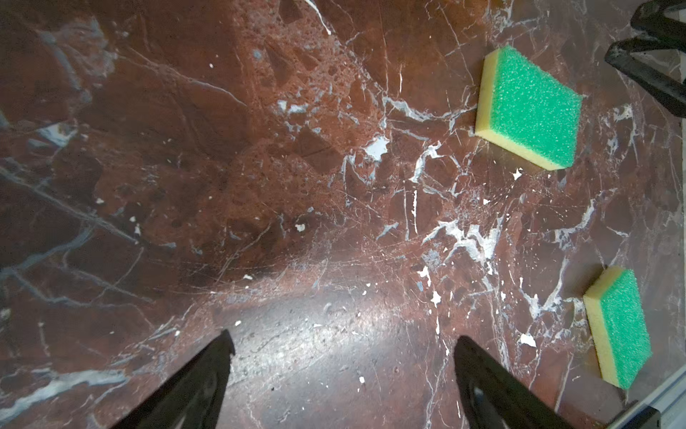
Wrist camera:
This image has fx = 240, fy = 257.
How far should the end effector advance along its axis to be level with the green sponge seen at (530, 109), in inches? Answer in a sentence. In the pointing direction, the distance still to close between the jaws and the green sponge seen at (530, 109) is 6.5 inches.
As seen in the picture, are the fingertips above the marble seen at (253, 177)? No.
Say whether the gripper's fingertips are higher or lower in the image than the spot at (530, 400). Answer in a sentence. The gripper's fingertips are higher in the image.
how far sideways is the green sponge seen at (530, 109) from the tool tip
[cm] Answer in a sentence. The arm's lateral step to align the jaws with the green sponge seen at (530, 109) is 16.6 centimeters to the right.
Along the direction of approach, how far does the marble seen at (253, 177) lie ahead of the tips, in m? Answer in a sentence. The along-axis distance from the fingertips to the marble seen at (253, 177) works out to 0.077 meters.
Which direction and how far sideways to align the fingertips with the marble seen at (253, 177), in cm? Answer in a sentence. Seen from the wrist camera, the marble seen at (253, 177) is offset from the fingertips by 5.3 centimeters to the left.
